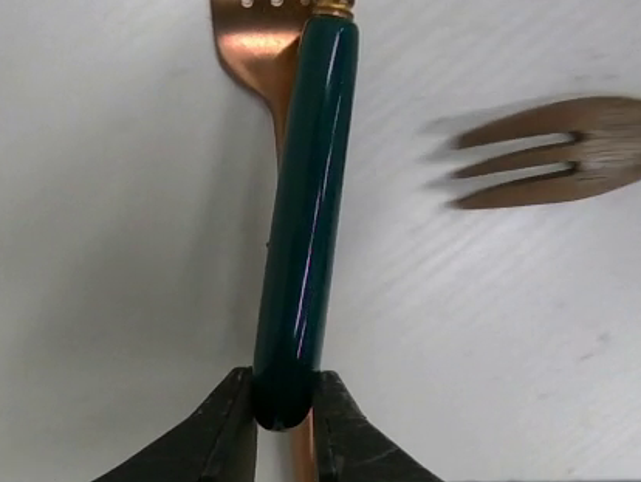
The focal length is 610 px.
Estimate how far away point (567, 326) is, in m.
0.166
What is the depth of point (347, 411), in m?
0.111
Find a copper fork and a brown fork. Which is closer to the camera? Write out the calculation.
Copper fork: at (259, 31), depth ~ 12.2 cm
Brown fork: at (623, 140), depth ~ 14.4 cm
Compare the depths: 12.2 < 14.4
Closer: copper fork
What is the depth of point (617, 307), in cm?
16.6
